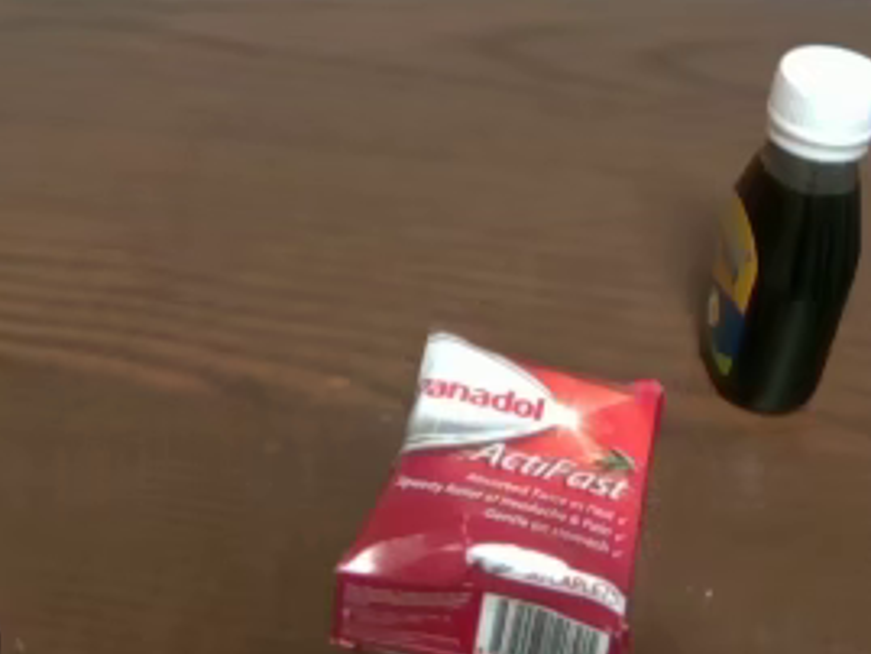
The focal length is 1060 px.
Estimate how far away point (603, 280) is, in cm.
38.1
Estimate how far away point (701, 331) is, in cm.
36.1
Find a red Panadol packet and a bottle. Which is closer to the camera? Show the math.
Red Panadol packet: pixel (487, 571), depth ≈ 24.1 cm
Bottle: pixel (794, 212), depth ≈ 28.6 cm
Compare the depths: 24.1 < 28.6
Closer to the camera: red Panadol packet
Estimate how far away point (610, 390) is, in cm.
28.5
